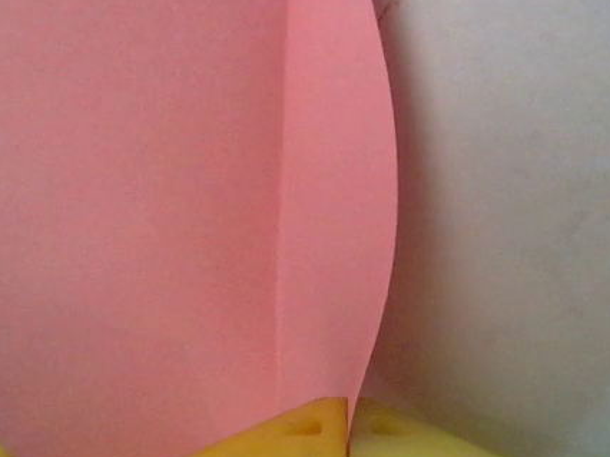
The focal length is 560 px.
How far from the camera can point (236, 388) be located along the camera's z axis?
11.6cm

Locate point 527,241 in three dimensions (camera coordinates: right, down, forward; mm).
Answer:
(28, 2, 70)

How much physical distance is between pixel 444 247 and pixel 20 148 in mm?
81

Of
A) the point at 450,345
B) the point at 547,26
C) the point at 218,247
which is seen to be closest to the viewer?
the point at 547,26

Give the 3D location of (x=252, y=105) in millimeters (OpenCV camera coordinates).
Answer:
(-9, -21, 96)

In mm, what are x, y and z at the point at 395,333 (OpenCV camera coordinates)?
(15, 17, 92)

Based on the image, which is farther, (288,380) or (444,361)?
(288,380)

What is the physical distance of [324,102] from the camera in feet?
0.28

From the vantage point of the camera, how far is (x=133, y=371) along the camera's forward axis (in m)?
0.12

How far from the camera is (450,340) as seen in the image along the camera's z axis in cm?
8.4

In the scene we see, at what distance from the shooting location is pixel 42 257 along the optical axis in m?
0.11

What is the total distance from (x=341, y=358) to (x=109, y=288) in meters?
0.05

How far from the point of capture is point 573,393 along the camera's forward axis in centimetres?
7.1

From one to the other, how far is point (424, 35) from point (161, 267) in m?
0.07

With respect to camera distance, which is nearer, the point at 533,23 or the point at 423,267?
the point at 533,23

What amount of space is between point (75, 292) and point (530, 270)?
8.7cm

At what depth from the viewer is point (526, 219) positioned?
0.229 feet

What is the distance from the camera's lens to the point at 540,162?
66 mm

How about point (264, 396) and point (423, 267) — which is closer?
point (423, 267)

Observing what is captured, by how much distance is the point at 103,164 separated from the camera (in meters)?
0.11

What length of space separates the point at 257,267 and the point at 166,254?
18 mm

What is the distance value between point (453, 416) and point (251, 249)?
46 millimetres

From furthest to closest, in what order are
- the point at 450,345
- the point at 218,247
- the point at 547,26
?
the point at 218,247, the point at 450,345, the point at 547,26
